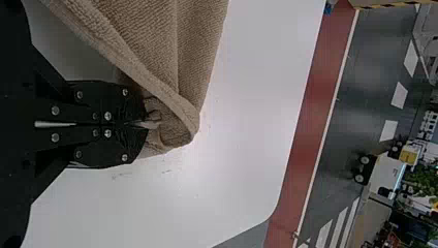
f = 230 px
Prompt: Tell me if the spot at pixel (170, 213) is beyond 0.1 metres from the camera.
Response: yes

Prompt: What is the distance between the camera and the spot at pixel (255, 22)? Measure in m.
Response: It's about 0.291 metres away.

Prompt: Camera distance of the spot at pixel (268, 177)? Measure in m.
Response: 0.404 metres or so.

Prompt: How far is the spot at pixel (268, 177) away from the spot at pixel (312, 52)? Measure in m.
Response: Looks like 0.243 metres.

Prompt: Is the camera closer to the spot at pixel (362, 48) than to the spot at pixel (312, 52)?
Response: no

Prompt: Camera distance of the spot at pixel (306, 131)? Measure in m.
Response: Looks like 2.375 metres.

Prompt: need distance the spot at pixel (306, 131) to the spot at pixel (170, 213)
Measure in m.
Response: 2.313 metres or so.

